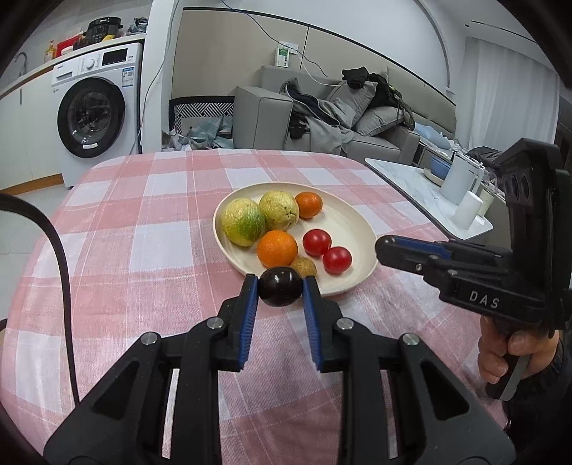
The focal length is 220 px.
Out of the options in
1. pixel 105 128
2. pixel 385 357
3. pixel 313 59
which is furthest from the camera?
pixel 313 59

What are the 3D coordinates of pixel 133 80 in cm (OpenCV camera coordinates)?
(-77.9, -76.0, 77.8)

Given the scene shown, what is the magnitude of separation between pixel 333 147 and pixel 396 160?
681 millimetres

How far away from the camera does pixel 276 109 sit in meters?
1.010

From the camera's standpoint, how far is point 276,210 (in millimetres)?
242

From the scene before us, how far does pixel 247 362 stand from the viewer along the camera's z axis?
14.4cm

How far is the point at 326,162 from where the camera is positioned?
517 mm

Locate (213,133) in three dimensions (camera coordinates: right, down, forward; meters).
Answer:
(-0.526, -0.707, 1.561)

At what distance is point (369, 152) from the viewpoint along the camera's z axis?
4.513 feet

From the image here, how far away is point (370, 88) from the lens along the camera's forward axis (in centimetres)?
130.1

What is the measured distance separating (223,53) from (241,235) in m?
1.762

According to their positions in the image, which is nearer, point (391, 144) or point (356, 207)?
point (356, 207)

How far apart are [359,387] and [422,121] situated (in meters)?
3.135

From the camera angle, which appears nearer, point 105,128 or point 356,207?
point 356,207

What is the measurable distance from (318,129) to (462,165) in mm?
804

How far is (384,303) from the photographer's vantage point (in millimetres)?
209

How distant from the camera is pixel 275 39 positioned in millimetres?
1329

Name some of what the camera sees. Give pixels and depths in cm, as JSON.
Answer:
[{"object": "tomatoes", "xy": [316, 242], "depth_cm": 23.4}, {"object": "round dark plum", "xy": [279, 292], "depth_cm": 11.4}, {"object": "tablecloth", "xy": [142, 250], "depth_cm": 21.0}, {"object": "yellow-green fruits", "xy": [242, 222], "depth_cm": 21.6}, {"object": "plate", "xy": [354, 229], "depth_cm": 28.9}]
